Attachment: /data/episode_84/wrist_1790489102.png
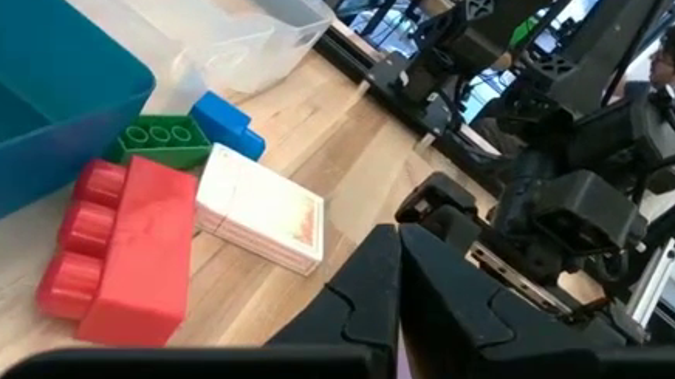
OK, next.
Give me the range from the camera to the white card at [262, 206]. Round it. 33 cm from the camera.
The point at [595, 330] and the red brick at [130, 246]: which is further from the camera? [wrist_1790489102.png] It's the point at [595, 330].
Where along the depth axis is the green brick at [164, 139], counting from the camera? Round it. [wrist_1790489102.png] It's 32 cm away.
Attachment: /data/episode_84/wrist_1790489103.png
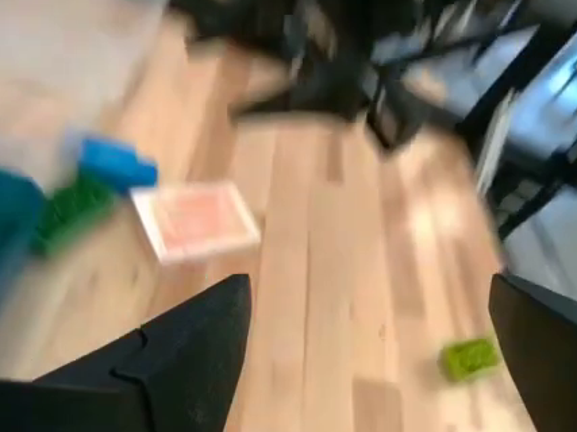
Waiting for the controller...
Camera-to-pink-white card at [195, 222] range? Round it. It's roughly 37 cm from the lens.
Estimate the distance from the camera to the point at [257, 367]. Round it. 33 cm.
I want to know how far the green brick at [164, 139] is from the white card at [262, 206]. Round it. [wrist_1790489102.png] Around 7 cm, point to point.
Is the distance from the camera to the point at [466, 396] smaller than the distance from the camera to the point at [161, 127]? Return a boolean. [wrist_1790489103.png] True
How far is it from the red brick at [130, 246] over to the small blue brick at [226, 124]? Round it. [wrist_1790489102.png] ~14 cm
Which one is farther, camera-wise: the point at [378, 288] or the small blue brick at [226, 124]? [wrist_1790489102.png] It would be the small blue brick at [226, 124].
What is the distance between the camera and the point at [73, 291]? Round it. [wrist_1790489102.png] It's roughly 21 cm from the lens.
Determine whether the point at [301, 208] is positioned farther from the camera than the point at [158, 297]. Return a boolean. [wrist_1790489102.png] True
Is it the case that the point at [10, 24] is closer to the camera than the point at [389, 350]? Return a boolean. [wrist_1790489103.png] False
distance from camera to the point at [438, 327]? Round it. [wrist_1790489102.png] 7 cm or so.
